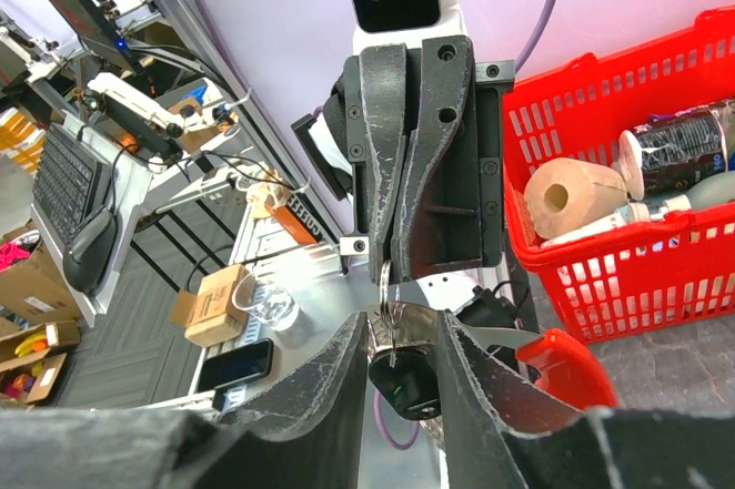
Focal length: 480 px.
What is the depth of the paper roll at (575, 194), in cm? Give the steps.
Actual size ~ 9.5 cm
Endpoints: (561, 159), (586, 223)
Size in the image = sqrt((586 - 561)**2 + (223 - 159)**2) = 69 px
Distance from the camera = focal length * actual size / size in the image = 480 * 9.5 / 69 = 66.1 cm
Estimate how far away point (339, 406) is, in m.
0.084
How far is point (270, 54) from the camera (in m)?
0.649
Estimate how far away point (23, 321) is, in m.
2.696
